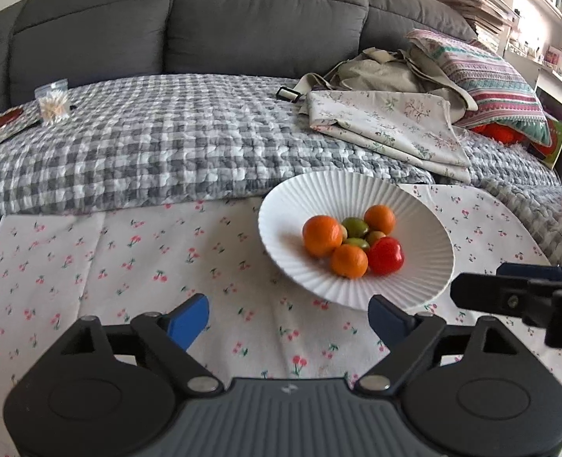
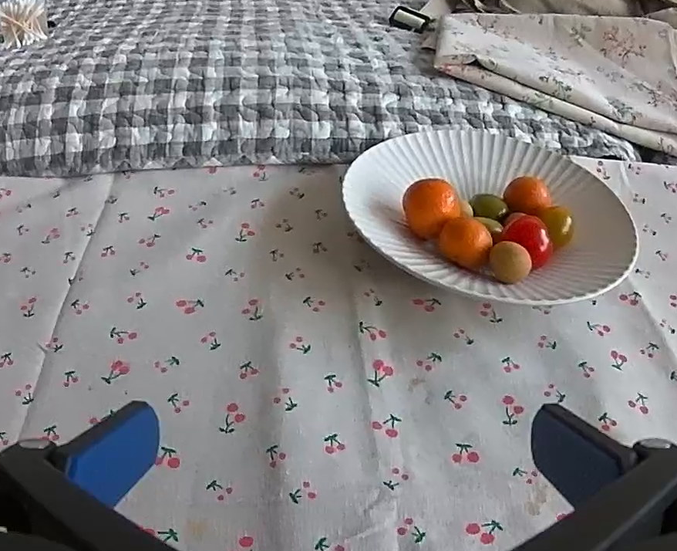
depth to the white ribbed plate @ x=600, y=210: 410 millimeters
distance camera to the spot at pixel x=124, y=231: 417 millimeters
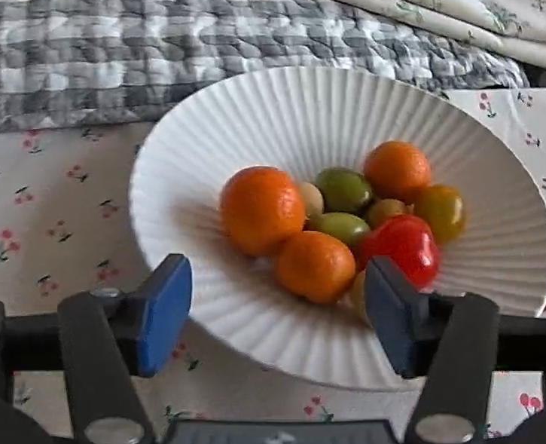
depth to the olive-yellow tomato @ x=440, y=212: 281 millimeters
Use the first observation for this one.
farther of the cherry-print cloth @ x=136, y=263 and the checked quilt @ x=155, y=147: the checked quilt
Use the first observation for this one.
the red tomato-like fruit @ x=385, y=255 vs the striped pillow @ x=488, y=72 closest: the red tomato-like fruit
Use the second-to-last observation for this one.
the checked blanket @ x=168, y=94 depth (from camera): 479 millimeters
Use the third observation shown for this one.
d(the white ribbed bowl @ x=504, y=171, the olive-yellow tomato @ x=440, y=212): 57 millimeters
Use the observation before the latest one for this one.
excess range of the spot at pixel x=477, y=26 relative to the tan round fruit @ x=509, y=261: 301 millimeters
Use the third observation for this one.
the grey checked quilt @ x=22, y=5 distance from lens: 325 millimeters
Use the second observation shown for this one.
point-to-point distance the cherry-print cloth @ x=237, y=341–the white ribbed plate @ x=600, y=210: 286 millimeters
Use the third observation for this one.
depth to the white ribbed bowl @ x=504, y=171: 303 millimeters
